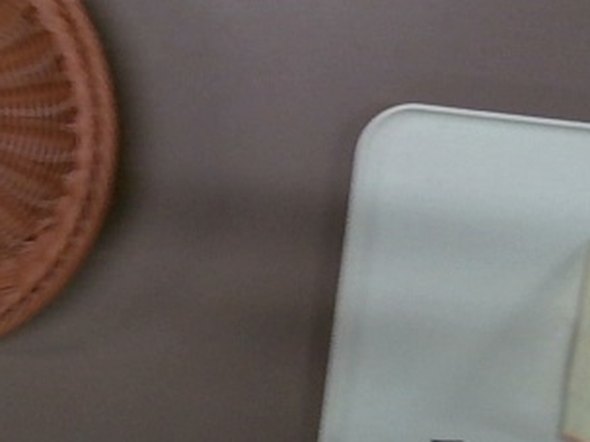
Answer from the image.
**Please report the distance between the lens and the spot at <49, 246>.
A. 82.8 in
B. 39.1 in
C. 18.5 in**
C. 18.5 in

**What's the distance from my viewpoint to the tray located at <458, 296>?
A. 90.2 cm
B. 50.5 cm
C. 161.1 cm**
B. 50.5 cm

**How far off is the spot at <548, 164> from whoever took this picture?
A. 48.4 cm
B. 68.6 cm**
A. 48.4 cm

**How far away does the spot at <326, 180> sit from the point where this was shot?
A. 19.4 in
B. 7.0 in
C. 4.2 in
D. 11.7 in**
A. 19.4 in

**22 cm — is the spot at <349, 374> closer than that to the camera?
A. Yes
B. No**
B. No

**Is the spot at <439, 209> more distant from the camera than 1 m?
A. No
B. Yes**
A. No

